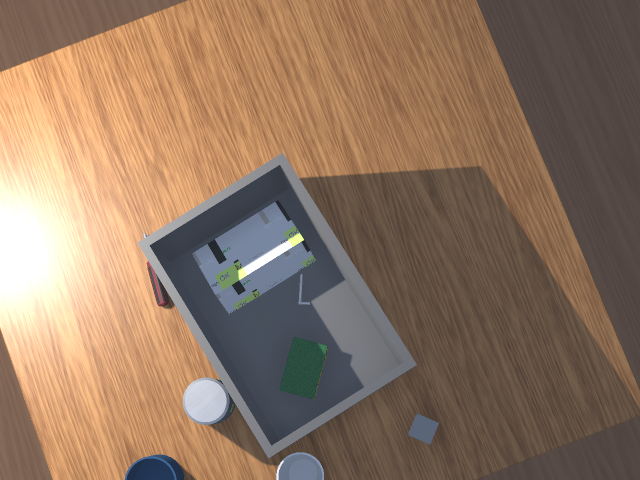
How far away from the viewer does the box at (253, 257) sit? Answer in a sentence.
It's 2.03 m away.
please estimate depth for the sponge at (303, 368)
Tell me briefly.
Looks like 2.06 m.
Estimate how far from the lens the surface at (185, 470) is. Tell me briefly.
2.09 m.
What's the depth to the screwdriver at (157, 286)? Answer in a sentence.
The camera is 2.11 m from the screwdriver at (157, 286).
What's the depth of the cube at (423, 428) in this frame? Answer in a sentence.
Its depth is about 2.05 m.
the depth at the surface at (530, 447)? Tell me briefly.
2.07 m or so.
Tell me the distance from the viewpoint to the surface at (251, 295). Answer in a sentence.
That's 2.06 m.
